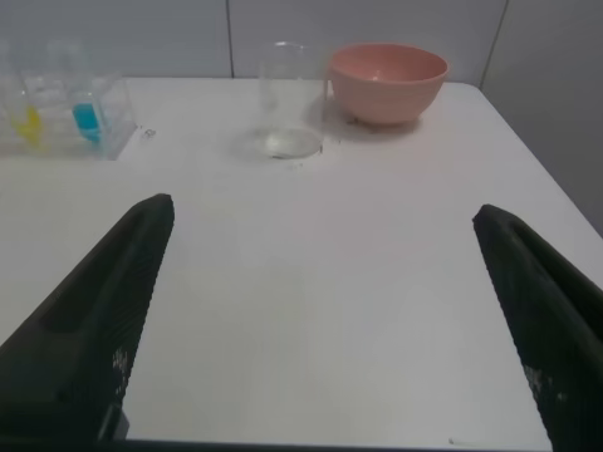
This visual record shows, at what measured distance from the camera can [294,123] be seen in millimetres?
472

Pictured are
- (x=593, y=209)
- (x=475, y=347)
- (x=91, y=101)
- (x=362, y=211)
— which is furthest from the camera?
(x=593, y=209)

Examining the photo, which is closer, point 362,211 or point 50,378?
point 50,378

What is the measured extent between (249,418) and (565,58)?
69.1 cm

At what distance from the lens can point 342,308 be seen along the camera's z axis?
0.305 m

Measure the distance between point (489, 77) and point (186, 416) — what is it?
653 millimetres

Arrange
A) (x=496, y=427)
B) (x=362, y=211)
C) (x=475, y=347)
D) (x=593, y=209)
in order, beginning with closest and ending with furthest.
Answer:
(x=496, y=427)
(x=475, y=347)
(x=362, y=211)
(x=593, y=209)

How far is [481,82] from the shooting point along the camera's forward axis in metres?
0.660

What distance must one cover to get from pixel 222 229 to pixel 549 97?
602 mm

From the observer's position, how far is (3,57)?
1.315 feet

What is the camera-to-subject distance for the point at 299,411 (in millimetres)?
244

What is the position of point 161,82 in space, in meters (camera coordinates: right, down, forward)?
(-0.223, -0.229, 0.642)

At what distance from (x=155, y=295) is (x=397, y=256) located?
200mm

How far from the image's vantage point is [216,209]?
39.4 centimetres

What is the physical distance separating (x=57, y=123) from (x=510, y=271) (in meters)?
0.514

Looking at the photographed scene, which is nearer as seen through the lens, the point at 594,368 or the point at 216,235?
the point at 594,368

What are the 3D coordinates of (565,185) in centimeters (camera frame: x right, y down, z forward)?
(50.4, -7.8, 78.8)

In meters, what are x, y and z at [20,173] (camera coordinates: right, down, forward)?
(-0.310, -0.058, 0.438)

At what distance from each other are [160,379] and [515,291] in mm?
228

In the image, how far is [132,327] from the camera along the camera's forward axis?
0.091 meters

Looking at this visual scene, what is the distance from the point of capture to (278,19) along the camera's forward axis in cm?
60.2

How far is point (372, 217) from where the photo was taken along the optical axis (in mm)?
389

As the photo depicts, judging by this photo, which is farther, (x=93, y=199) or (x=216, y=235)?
(x=93, y=199)
